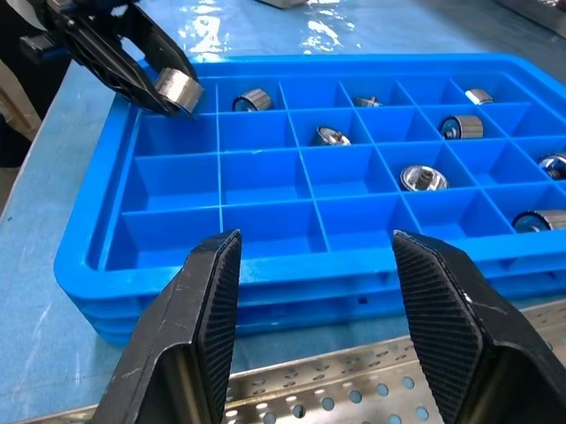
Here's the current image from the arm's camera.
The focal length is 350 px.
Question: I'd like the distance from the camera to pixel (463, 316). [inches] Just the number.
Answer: 2.6

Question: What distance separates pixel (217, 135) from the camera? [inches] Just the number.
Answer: 9.7

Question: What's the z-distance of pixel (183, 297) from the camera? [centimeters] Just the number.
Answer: 6.8

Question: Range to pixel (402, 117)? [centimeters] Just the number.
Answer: 27.9

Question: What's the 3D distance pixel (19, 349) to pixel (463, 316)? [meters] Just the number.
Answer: 0.208

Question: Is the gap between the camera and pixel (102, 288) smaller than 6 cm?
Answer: No.

